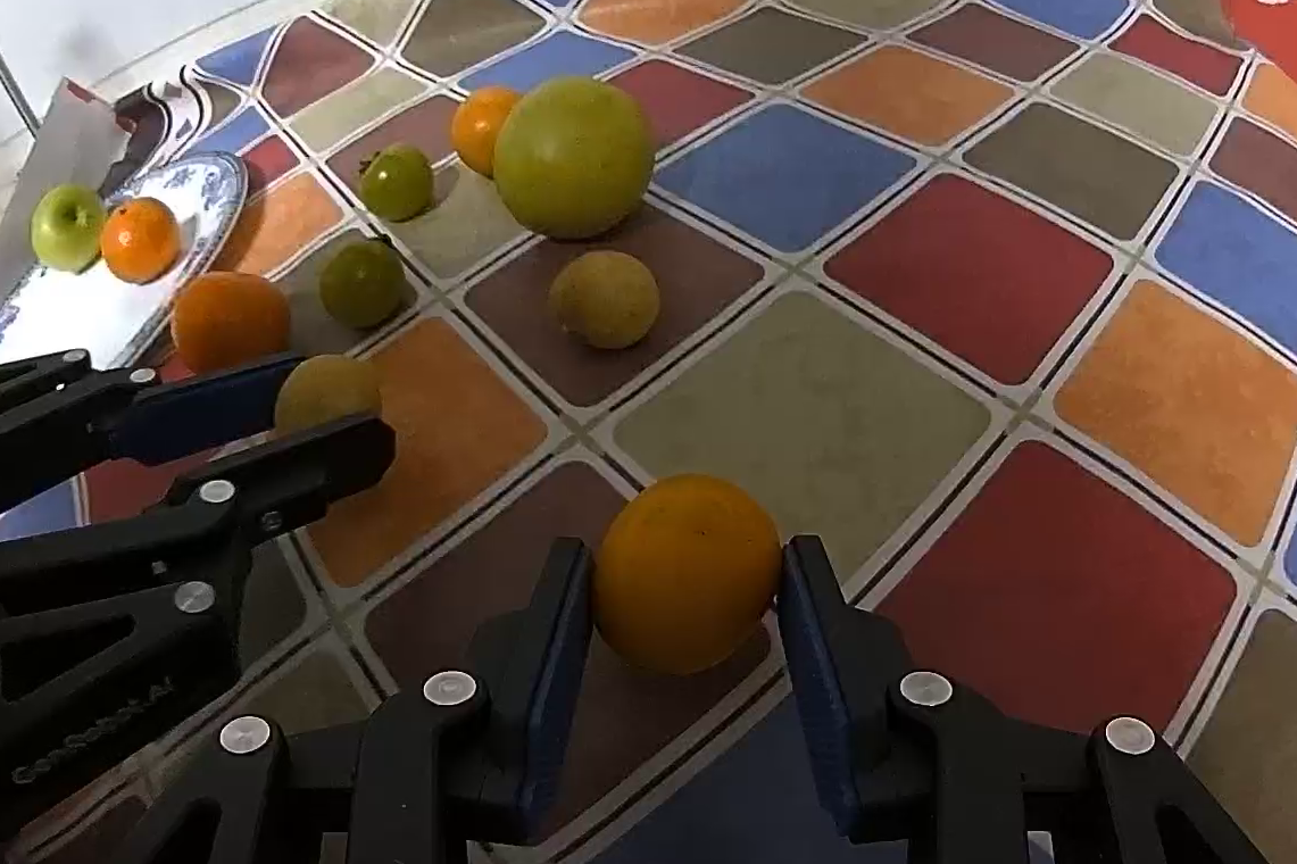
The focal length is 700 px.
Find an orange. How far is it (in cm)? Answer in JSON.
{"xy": [690, 557], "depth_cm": 10.6}
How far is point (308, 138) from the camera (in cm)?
31.4
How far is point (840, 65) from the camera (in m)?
0.279
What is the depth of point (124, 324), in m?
0.235
